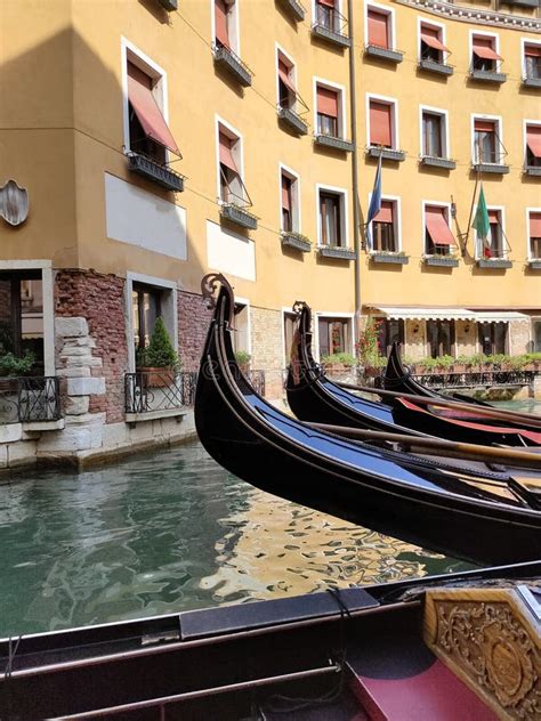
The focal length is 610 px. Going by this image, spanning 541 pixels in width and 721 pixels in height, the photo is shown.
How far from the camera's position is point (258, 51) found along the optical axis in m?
7.85

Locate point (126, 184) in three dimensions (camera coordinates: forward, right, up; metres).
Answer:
(5.32, -1.25, 1.53)

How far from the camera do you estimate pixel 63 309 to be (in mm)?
4758

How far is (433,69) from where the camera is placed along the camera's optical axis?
416 inches

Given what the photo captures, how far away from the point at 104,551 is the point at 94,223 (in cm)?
299

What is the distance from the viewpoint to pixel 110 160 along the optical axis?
5.12 metres

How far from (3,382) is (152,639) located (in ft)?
12.4

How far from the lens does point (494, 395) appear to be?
410 inches

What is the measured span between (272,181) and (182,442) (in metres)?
4.01

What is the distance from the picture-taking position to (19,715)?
3.25 feet

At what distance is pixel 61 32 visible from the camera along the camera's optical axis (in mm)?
4723

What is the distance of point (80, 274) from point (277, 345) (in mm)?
3916

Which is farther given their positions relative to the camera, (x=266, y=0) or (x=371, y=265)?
(x=371, y=265)

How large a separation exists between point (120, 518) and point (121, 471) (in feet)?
4.22

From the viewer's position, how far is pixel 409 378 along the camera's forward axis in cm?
425

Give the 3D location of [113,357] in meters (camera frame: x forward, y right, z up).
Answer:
(5.09, -1.30, 0.02)

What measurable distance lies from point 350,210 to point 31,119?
6091 mm

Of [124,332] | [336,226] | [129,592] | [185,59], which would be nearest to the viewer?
[129,592]

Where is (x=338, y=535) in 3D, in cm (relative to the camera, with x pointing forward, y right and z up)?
(304, 34, -87)

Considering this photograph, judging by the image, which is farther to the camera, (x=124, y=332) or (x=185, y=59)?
(x=185, y=59)

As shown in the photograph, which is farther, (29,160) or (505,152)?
(505,152)

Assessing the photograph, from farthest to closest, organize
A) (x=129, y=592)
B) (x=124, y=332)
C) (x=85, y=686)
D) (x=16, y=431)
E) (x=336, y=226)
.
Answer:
(x=336, y=226) → (x=124, y=332) → (x=16, y=431) → (x=129, y=592) → (x=85, y=686)

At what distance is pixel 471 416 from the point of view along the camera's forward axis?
3848 mm
